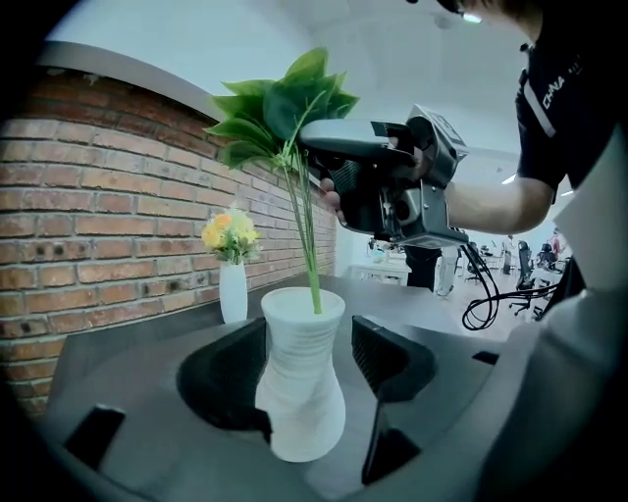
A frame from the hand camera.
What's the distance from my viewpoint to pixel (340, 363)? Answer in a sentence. The depth is 0.261 meters.
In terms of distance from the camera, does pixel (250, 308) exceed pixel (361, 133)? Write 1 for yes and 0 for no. 1
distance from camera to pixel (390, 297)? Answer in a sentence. It's 0.629 meters away.
